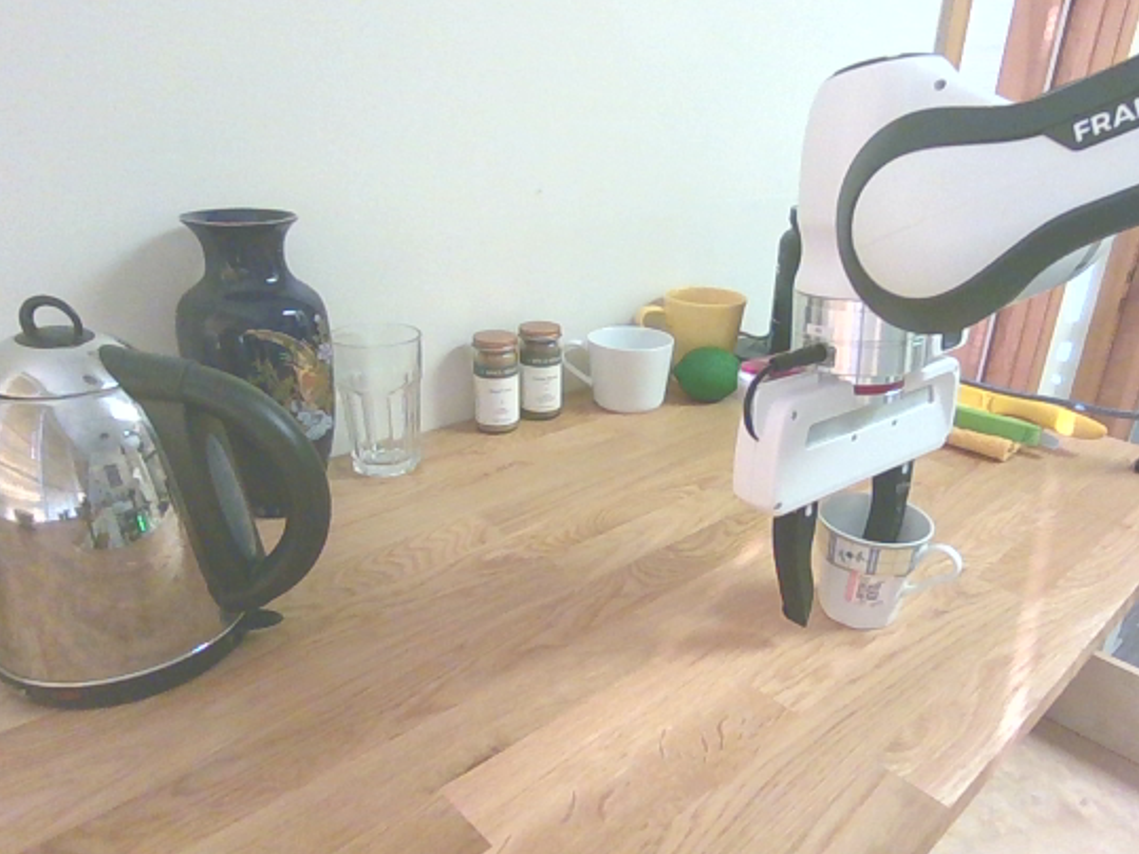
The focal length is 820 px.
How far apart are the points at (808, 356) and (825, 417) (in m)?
0.040
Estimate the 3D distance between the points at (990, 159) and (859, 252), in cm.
6.6
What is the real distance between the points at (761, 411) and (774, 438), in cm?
1.8
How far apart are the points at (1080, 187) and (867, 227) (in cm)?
8.6
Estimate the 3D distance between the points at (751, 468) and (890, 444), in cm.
12.1
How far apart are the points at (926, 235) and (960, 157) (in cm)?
3.3
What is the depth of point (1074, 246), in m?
0.338
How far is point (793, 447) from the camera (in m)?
0.496
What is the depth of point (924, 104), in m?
0.447
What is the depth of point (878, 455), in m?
0.556
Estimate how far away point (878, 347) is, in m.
0.495
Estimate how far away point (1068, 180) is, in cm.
32.7
